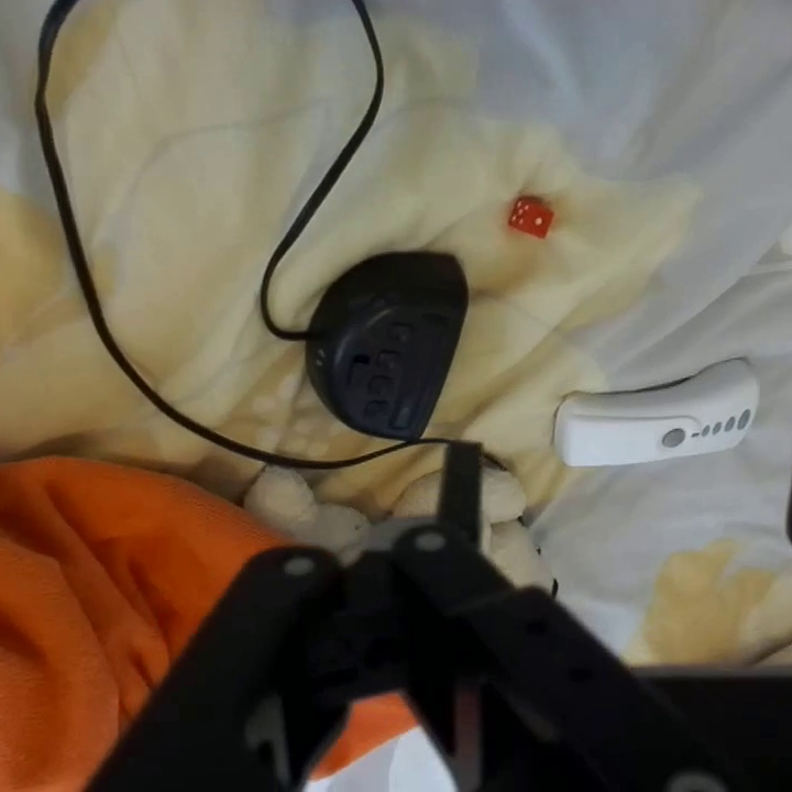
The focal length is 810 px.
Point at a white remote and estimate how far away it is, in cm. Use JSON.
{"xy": [655, 422], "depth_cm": 48.5}
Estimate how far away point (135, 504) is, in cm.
38.7
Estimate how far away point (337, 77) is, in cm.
33.8
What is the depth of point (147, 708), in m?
0.09
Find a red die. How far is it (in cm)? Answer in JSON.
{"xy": [532, 216], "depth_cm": 40.0}
